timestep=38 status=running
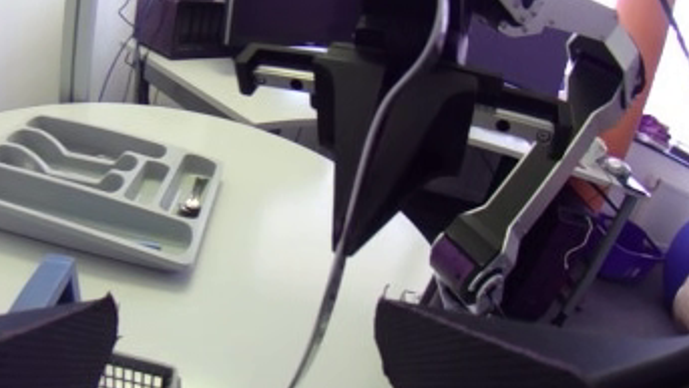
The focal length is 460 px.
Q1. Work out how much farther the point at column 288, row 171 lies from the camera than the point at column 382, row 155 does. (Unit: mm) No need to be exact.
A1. Approx. 689 millimetres.

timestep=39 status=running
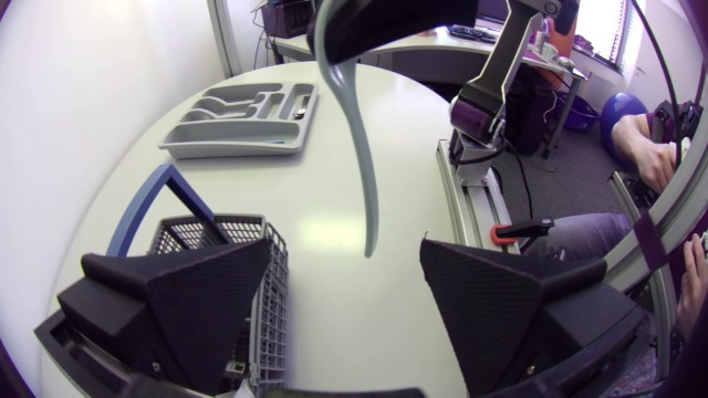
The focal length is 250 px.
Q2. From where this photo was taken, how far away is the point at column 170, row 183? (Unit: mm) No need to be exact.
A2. Approx. 187 millimetres.

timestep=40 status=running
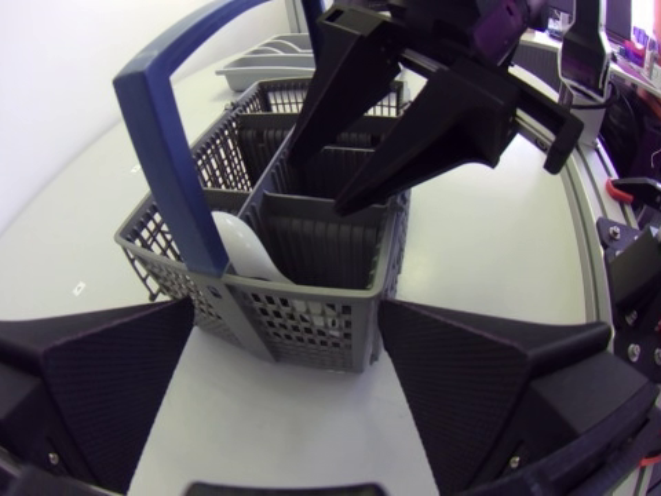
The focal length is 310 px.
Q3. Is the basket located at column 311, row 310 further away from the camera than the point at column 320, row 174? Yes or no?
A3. No.

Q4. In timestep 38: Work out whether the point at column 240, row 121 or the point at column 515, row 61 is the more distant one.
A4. The point at column 515, row 61.

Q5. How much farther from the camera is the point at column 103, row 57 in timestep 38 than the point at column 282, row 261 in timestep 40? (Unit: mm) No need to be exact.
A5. 1197 millimetres.

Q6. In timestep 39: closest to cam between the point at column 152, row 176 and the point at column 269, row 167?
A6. The point at column 152, row 176.

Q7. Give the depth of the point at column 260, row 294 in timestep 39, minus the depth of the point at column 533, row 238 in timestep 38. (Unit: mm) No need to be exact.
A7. -1561 millimetres.

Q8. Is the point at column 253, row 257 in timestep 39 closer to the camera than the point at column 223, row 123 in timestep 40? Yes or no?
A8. Yes.

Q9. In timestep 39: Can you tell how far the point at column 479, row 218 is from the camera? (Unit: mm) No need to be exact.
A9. Approx. 322 millimetres.

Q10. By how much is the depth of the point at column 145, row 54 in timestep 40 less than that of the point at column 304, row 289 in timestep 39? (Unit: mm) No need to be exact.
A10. 239 millimetres.

